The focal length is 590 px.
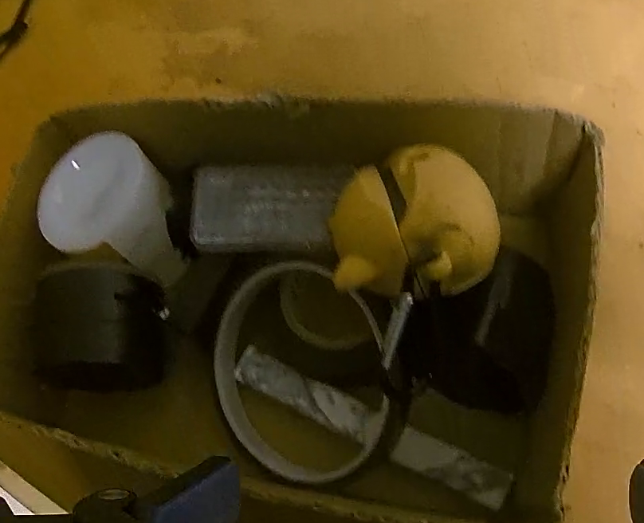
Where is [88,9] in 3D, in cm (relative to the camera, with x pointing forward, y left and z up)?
(40.4, 18.5, 19.2)

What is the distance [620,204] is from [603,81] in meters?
0.073

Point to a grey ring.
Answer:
(302,370)

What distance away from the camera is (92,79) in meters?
0.364

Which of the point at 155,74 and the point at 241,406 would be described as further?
the point at 155,74

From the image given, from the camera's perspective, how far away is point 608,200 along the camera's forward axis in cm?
24.3

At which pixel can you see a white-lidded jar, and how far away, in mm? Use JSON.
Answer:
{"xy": [96, 202], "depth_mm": 231}

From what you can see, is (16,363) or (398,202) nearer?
(398,202)

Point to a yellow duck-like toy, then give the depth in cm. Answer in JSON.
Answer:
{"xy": [422, 218], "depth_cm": 17.0}

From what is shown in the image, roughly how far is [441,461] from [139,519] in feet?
0.462

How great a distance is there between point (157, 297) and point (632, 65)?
25.6 cm

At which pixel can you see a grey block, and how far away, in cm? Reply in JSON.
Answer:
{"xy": [269, 206], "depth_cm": 22.9}

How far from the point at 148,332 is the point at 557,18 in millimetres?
261

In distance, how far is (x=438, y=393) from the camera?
217mm

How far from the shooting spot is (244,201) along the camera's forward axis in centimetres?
23.2

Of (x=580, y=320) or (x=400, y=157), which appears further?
(x=400, y=157)

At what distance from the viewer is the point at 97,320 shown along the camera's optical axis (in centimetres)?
21.6

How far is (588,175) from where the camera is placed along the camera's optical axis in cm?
17.5

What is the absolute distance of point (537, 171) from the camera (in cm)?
20.7

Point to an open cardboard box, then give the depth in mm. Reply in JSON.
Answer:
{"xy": [587, 259], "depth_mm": 160}

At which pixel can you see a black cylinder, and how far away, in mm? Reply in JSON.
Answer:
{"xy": [92, 325], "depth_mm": 215}

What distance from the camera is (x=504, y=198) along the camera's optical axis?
230mm

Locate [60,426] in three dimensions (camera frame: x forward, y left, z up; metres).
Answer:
(0.258, 0.127, -0.073)
